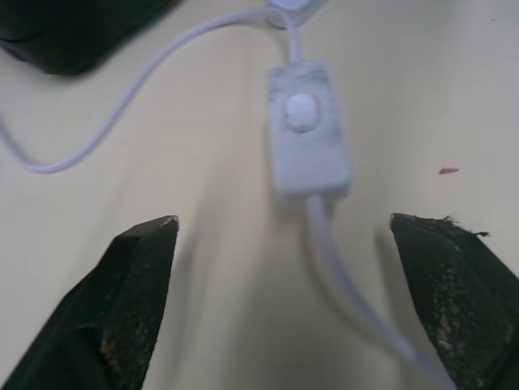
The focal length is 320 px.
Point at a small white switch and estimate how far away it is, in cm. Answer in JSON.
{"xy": [302, 114], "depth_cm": 11.2}
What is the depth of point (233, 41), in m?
0.197
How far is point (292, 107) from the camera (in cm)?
11.4
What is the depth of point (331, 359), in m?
0.103
